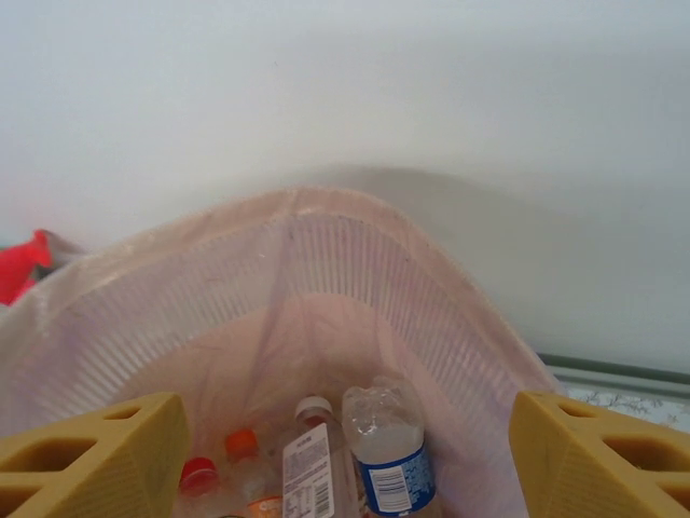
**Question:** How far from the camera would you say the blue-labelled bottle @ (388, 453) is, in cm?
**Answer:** About 29.9 cm.

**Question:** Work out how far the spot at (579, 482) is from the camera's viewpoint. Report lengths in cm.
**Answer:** About 6.9 cm.

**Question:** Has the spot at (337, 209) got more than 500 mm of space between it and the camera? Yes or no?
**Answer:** No.

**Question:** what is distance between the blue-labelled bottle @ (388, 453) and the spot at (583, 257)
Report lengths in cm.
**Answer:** About 24.3 cm.

